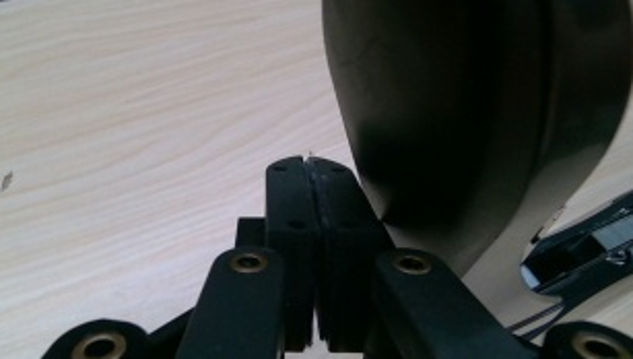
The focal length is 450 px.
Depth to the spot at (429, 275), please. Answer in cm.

Roughly 7.5 cm.

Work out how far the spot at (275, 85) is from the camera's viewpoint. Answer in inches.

About 14.3 in.

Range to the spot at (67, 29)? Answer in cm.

37.6 cm, roughly.

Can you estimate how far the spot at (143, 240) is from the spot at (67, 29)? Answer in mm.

About 231 mm, straight-line.

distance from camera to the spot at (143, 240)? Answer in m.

0.263 m.

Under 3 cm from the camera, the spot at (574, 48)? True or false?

false

